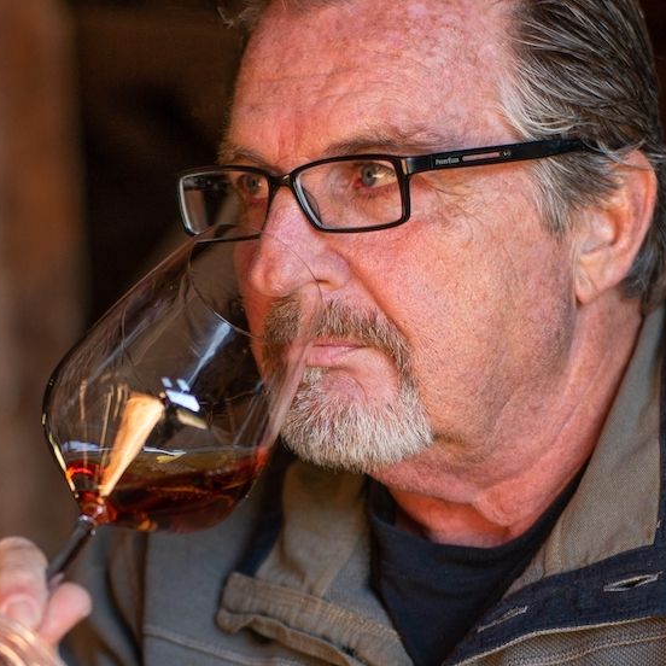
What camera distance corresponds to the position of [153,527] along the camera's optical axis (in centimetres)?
126

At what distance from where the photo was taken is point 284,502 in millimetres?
1709

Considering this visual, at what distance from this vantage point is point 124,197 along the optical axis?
7453 mm

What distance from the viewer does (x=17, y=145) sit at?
3.33m

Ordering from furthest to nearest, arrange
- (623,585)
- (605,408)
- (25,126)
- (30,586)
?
(25,126) → (605,408) → (623,585) → (30,586)

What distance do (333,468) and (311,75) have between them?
0.41 metres

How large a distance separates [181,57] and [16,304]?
224cm

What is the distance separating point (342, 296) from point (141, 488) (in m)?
0.33

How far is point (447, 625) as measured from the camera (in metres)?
1.58

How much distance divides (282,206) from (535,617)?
1.50 ft

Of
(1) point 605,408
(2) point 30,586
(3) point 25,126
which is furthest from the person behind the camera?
(3) point 25,126

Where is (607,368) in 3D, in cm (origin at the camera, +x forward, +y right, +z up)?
(164, 29, -4)

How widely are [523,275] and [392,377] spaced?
0.60 ft

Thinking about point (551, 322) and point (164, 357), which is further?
point (551, 322)

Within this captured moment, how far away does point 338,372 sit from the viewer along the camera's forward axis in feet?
4.79

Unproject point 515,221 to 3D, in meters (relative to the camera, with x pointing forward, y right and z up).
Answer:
(1.55, 0.18, 0.11)

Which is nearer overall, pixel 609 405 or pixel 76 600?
pixel 76 600

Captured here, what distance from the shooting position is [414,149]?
151 cm

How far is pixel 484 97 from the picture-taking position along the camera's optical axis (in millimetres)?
1547

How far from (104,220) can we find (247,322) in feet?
20.5

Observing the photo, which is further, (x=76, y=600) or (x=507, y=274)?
(x=507, y=274)

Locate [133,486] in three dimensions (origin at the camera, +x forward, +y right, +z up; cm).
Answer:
(122, -16, -12)

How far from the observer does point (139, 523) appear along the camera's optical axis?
1247mm
